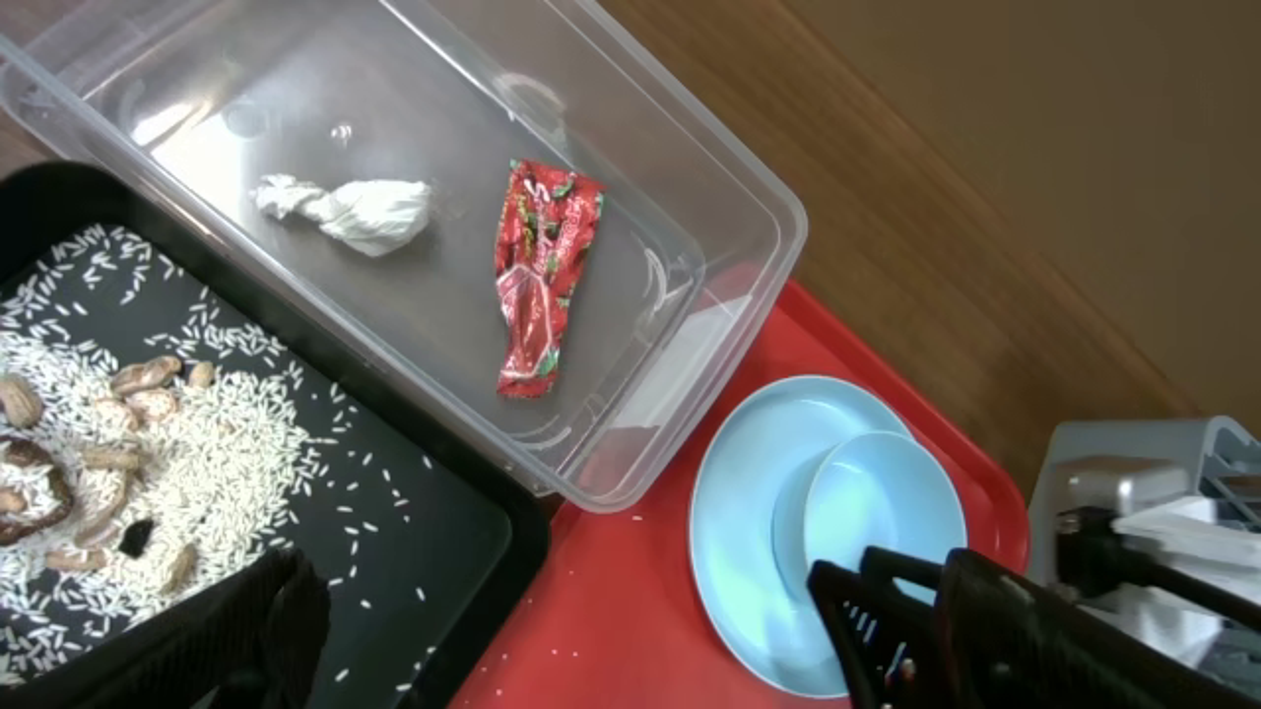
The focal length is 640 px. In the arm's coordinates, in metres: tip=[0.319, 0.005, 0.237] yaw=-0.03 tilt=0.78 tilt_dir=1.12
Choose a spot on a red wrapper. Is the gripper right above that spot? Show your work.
Red wrapper: pixel (554, 203)
Going straight down, the gripper lands at: (443, 532)
Gap right in the picture ≈ 0.046 m
Gap up in the picture ≈ 0.180 m
Picture right, in the arm's axes = (cos(yaw), sin(yaw)) = (cos(-0.03), sin(-0.03)) = (1.000, -0.030)
Picture up, in the arm's axes = (-sin(yaw), cos(yaw)) = (0.030, 1.000)
Move = gap right × picture right + gap up × picture up = 0.046 × (1.000, -0.030) + 0.180 × (0.030, 1.000) = (0.051, 0.179) m
Goal = tip + move = (0.319, 0.005) + (0.051, 0.179) = (0.370, 0.184) m
Length of the move = √(0.051² + 0.179²) = 0.186 m
Lined up (within 0.02 m)? 0.186 ≥ 0.02, so no
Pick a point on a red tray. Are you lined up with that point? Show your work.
Red tray: pixel (605, 643)
Going straight down, the gripper lands at: (443, 532)
Gap right in the picture ≈ 0.088 m
Gap up in the picture ≈ -0.056 m
Picture right, in the arm's axes = (cos(yaw), sin(yaw)) = (cos(-0.03), sin(-0.03)) = (1.000, -0.030)
Picture up, in the arm's axes = (-sin(yaw), cos(yaw)) = (0.030, 1.000)
Move = gap right × picture right + gap up × picture up = 0.088 × (1.000, -0.030) + (-0.056) × (0.030, 1.000) = (0.086, -0.059) m
Goal = tip + move = (0.319, 0.005) + (0.086, -0.059) = (0.405, -0.054) m
Length of the move = √(0.086² + (-0.059)²) = 0.104 m
Lined up (within 0.02 m)? 0.104 ≥ 0.02, so no
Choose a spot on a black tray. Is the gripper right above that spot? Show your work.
Black tray: pixel (465, 552)
Going straight down, the gripper lands at: (443, 532)
Gap right in the picture ≈ 0.012 m
Gap up in the picture ≈ -0.010 m
Picture right, in the arm's axes = (cos(yaw), sin(yaw)) = (cos(-0.03), sin(-0.03)) = (1.000, -0.030)
Picture up, in the arm's axes = (-sin(yaw), cos(yaw)) = (0.030, 1.000)
Move = gap right × picture right + gap up × picture up = 0.012 × (1.000, -0.030) + (-0.010) × (0.030, 1.000) = (0.012, -0.010) m
Goal = tip + move = (0.319, 0.005) + (0.012, -0.010) = (0.331, -0.005) m
Length of the move = √(0.012² + (-0.010)²) = 0.016 m
Lined up (within 0.02 m)? 0.016 < 0.02, so yes
